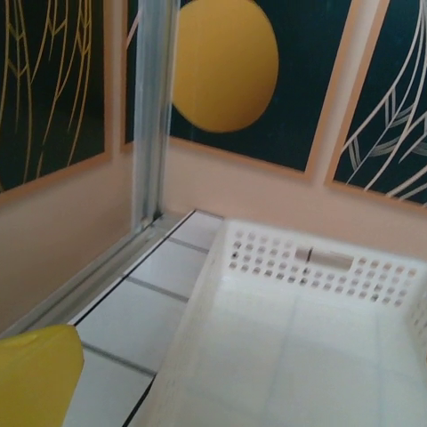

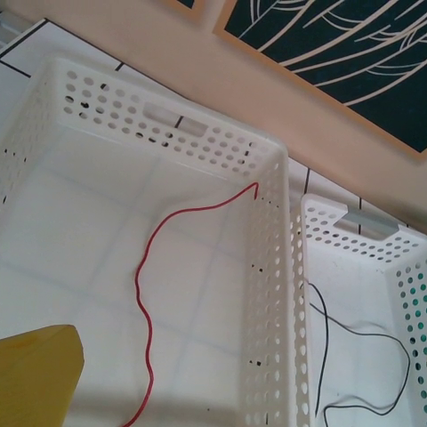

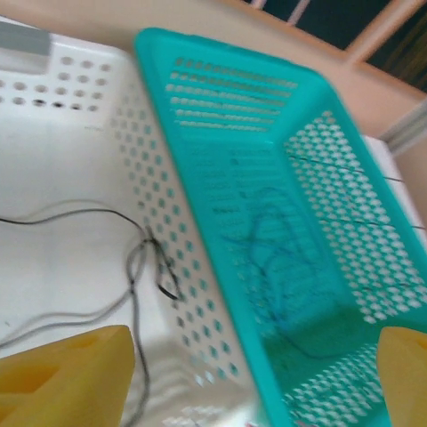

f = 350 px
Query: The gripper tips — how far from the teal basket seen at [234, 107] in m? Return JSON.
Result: {"result_m": 0.348}
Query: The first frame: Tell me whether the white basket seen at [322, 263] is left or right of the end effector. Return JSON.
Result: {"result": "right"}
